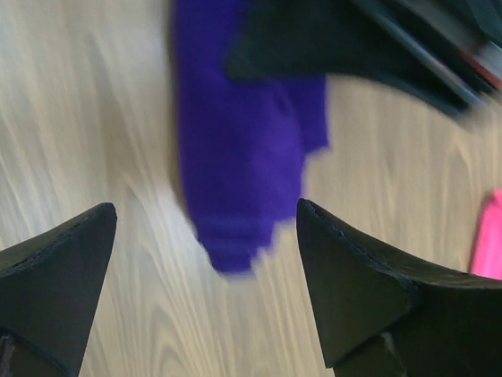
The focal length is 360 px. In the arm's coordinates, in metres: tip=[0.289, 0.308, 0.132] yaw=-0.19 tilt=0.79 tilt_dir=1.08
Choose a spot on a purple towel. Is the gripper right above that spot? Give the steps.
Purple towel: pixel (246, 137)
Spot straight below the gripper: (169, 176)
Gap right in the image ~ 0.050 m
Gap up in the image ~ 0.026 m
Image right, in the arm's axes = (cos(yaw), sin(yaw)) = (cos(-0.19), sin(-0.19)) = (0.982, -0.189)
Image up, in the arm's axes = (-sin(yaw), cos(yaw)) = (0.189, 0.982)
Move = gap right * image right + gap up * image up = 0.050 * (0.982, -0.189) + 0.026 * (0.189, 0.982) = (0.054, 0.016) m
Target = tip + move = (0.289, 0.308) + (0.054, 0.016) = (0.343, 0.324) m
Length of the move = sqrt(0.054**2 + 0.016**2) = 0.056 m
Lined up (within 0.02 m)? 0.056 >= 0.02, so no
